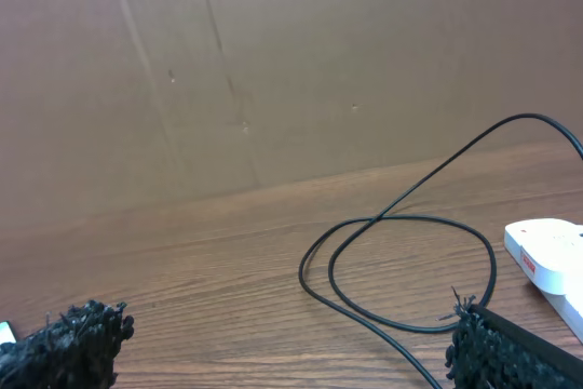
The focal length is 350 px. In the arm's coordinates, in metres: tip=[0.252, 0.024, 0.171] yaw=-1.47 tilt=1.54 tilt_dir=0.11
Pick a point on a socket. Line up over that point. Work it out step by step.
Socket: pixel (574, 265)
Going straight down, the gripper lands: below the picture
Gap right in the picture ~ 0.184 m
Gap up in the picture ~ 0.137 m
Picture right, in the arm's axes = (cos(yaw), sin(yaw)) = (cos(-1.47), sin(-1.47)) = (0.101, -0.995)
Picture up, in the arm's axes = (-sin(yaw), cos(yaw)) = (0.995, 0.101)
Move = gap right * picture right + gap up * picture up = 0.184 * (0.101, -0.995) + 0.137 * (0.995, 0.101) = (0.155, -0.169) m
Goal = tip + move = (0.252, 0.024) + (0.155, -0.169) = (0.407, -0.145) m
Length of the move = sqrt(0.155**2 + (-0.169)**2) = 0.229 m
Already lined up (within 0.02 m)? 0.229 >= 0.02, so no
